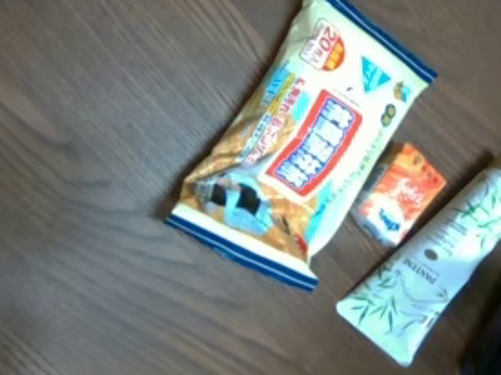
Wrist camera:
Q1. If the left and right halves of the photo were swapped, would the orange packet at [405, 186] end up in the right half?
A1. No

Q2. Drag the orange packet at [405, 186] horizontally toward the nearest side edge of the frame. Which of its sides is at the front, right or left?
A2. Right

